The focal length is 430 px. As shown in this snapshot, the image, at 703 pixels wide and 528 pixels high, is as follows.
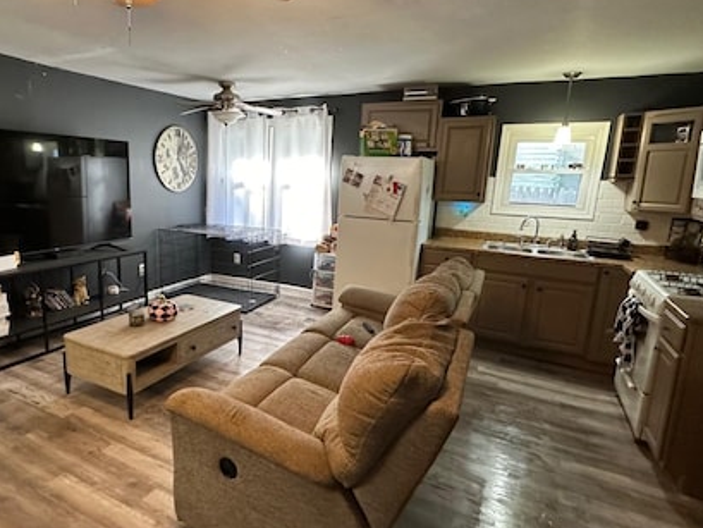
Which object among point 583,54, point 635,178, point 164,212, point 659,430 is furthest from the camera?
point 164,212

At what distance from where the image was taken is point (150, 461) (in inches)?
81.3

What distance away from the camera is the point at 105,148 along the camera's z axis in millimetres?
3515

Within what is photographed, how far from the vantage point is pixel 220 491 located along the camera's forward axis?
157cm

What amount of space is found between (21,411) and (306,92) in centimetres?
384

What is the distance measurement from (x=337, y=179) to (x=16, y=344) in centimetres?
351

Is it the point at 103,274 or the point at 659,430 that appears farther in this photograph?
the point at 103,274

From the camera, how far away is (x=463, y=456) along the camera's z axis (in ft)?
8.23

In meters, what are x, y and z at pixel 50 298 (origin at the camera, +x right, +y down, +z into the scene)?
(-2.50, 0.29, 3.20)

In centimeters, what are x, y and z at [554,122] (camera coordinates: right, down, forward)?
(168, -122, 415)

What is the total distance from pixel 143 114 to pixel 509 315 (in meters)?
4.01

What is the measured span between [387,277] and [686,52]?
8.04 feet

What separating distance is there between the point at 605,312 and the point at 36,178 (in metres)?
4.44

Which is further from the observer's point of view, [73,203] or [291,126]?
[291,126]

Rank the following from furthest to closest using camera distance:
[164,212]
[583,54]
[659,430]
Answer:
1. [164,212]
2. [583,54]
3. [659,430]

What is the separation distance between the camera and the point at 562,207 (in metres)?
4.24

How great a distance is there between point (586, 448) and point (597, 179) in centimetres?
236

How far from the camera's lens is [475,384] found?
3.38 metres

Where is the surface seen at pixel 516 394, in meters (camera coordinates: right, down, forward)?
(1.10, 0.91, 3.28)

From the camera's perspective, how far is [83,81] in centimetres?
357

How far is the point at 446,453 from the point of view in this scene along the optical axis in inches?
99.1

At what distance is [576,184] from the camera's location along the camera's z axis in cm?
420

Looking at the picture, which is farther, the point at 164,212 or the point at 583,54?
the point at 164,212
